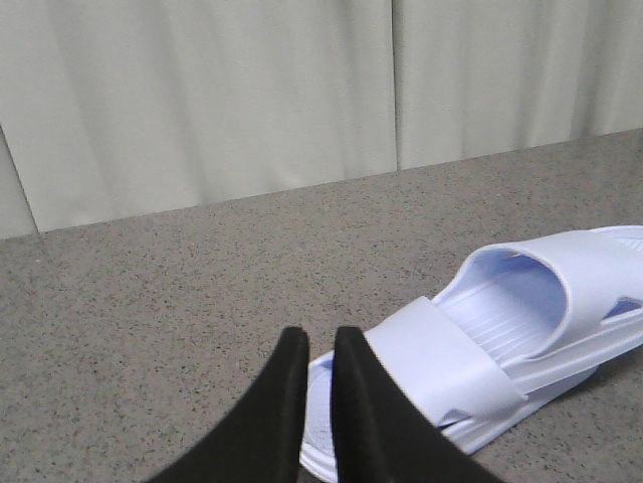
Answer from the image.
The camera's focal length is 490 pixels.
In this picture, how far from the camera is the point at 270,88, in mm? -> 556 millimeters
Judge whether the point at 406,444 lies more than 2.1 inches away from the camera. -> Yes
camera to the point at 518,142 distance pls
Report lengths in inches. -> 27.0 inches
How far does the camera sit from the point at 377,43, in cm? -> 55.6 centimeters
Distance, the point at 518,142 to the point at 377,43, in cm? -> 26.2 centimeters
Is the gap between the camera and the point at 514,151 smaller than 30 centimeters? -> No
